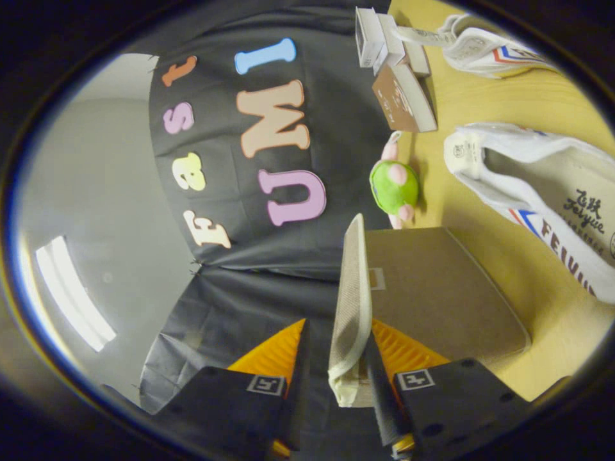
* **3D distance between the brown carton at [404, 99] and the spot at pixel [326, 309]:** 1035 millimeters
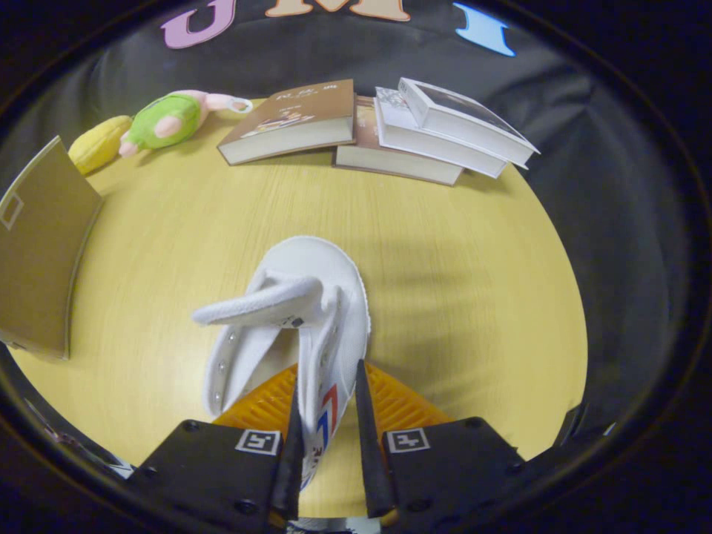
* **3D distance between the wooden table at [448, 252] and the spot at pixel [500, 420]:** 205 millimeters
